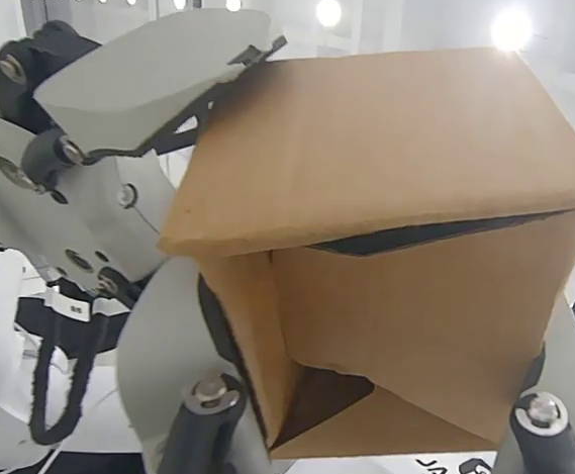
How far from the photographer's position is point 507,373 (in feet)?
0.33

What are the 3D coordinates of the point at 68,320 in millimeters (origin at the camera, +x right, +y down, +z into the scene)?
(-109, 43, 262)

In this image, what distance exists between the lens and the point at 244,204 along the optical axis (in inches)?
3.45

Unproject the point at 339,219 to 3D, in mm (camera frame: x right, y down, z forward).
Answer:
(8, -3, 80)

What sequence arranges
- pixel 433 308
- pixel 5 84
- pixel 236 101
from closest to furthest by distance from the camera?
pixel 433 308 < pixel 236 101 < pixel 5 84

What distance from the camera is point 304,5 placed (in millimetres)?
6744

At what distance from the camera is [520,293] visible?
0.294 ft

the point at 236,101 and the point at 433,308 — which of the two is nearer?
the point at 433,308

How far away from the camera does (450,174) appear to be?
8.3 cm

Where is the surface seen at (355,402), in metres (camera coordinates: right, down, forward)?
(0.017, 0.044, 0.124)

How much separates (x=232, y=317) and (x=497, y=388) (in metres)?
0.06

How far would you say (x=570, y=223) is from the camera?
7.9cm

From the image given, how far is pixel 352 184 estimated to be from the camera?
0.286ft

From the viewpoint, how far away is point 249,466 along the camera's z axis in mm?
89

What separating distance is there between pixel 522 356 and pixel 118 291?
5.81 inches

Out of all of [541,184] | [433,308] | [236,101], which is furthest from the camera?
[236,101]

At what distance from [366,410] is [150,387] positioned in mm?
55

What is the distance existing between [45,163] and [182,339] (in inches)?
3.45

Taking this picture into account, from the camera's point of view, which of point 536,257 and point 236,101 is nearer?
point 536,257

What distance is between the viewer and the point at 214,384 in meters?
0.09

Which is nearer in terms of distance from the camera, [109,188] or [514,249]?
[514,249]

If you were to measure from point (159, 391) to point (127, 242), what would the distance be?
9.9cm

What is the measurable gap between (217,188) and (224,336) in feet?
0.09
